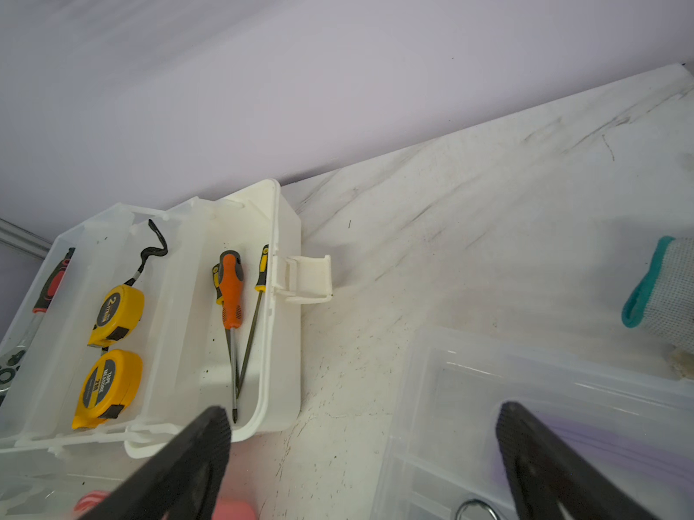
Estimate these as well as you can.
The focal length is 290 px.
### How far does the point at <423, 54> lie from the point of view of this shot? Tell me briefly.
That's 34.7 cm.

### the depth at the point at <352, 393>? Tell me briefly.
Approximately 29.2 cm.

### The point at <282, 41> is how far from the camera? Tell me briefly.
It's roughly 33.6 cm from the lens.

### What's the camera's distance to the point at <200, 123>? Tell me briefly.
42.0 cm from the camera.

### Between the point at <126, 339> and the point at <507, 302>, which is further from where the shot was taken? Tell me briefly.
Looks like the point at <126, 339>.

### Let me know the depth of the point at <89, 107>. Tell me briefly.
About 40.7 cm.

